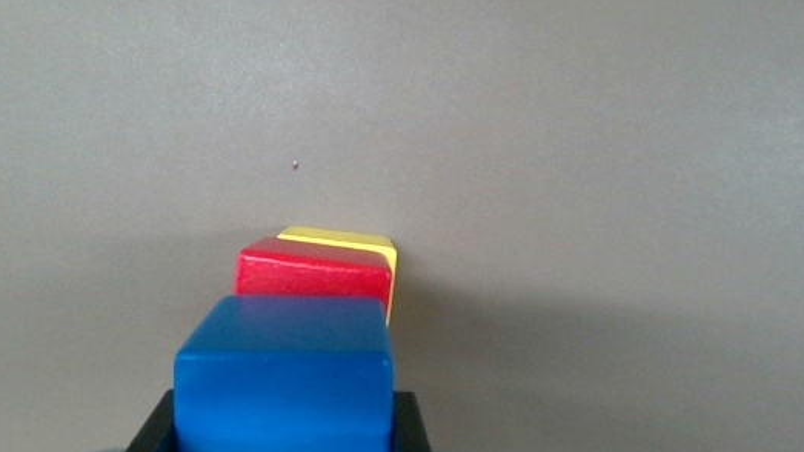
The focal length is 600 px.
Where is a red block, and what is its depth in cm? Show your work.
Pixel: (275, 266)
Edges: (237, 264), (390, 280)
Apparent size = sqrt((390 - 237)^2 + (280 - 264)^2) = 154 px
Physical size ≈ 4.7 cm
Depth = focal length * physical size / apparent size = 600 * 4.7 / 154 = 18.3 cm
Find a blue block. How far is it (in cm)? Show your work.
Pixel: (283, 375)
Edges: (176, 422), (391, 428)
Apparent size = sqrt((391 - 176)^2 + (428 - 422)^2) = 215 px
Physical size ≈ 4.8 cm
Depth = focal length * physical size / apparent size = 600 * 4.8 / 215 = 13.4 cm
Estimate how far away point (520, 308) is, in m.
0.28
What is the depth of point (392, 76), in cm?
27.8
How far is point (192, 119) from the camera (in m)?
0.28
